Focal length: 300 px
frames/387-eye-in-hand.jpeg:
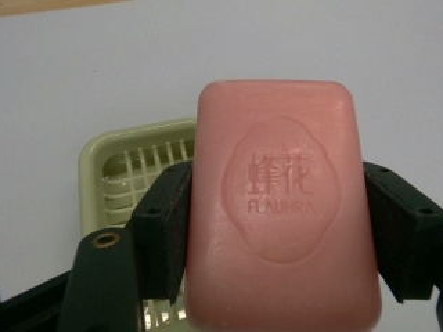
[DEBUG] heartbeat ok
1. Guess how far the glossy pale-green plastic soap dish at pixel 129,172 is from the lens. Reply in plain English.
I'd estimate 192 millimeters.
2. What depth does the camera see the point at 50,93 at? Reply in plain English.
It's about 241 millimeters away.
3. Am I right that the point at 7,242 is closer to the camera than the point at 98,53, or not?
Yep.
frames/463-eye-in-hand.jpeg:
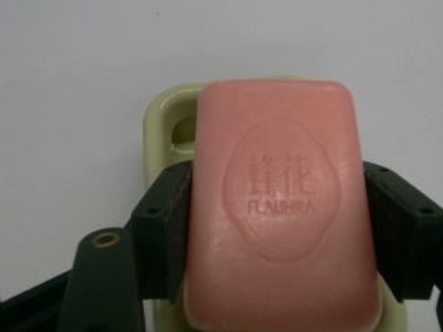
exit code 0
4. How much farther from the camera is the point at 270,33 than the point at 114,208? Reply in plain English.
Close to 51 millimeters.
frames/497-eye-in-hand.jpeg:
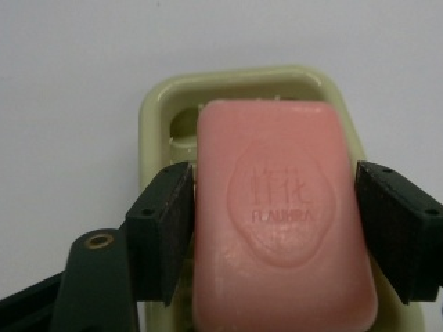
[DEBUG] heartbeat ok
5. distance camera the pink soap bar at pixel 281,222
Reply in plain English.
74 millimeters, roughly.
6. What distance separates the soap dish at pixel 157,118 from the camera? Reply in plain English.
The soap dish at pixel 157,118 sits about 123 millimeters away.
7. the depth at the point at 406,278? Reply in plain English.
I'd say 67 millimeters.
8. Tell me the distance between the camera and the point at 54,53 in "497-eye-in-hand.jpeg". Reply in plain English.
Somewhere near 179 millimeters.
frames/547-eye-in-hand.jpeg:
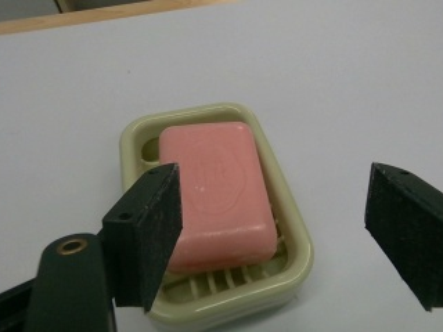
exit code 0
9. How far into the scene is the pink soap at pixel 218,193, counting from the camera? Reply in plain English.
146 millimeters from the camera.
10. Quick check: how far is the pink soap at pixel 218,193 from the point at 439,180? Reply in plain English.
About 163 millimeters apart.
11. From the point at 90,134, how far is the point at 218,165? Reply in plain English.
Straight line: 119 millimeters.
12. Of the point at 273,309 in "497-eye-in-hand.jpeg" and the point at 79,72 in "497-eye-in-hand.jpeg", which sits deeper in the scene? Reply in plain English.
Farther: the point at 79,72 in "497-eye-in-hand.jpeg"
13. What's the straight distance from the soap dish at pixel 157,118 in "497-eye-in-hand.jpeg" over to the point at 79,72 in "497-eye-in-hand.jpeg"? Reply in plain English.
About 80 millimeters, straight-line.
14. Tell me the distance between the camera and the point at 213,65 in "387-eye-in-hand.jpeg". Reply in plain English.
Roughly 264 millimeters from the viewpoint.
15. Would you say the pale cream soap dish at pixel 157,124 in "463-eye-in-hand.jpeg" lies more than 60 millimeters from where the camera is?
Yep.
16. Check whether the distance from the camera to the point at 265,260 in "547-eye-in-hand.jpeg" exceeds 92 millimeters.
Yep.
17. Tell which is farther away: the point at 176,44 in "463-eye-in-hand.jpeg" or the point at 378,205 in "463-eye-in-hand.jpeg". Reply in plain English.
It would be the point at 176,44 in "463-eye-in-hand.jpeg".
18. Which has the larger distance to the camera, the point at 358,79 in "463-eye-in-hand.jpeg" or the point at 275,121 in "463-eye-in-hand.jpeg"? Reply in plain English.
The point at 358,79 in "463-eye-in-hand.jpeg" is the farther one.
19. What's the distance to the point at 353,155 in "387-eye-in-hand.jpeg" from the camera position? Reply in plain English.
Depth: 79 millimeters.
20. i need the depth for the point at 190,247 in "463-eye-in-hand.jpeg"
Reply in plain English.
I'd estimate 77 millimeters.
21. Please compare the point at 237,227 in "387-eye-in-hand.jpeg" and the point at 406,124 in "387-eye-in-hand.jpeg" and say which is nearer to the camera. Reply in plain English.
Should be the point at 237,227 in "387-eye-in-hand.jpeg".
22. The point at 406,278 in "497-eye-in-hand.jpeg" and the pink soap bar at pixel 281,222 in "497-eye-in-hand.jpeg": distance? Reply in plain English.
About 31 millimeters apart.
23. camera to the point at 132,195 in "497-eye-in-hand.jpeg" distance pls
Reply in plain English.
I'd say 142 millimeters.
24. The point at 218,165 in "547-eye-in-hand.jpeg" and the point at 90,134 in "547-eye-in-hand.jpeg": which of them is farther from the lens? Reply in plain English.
The point at 90,134 in "547-eye-in-hand.jpeg" is the more distant one.
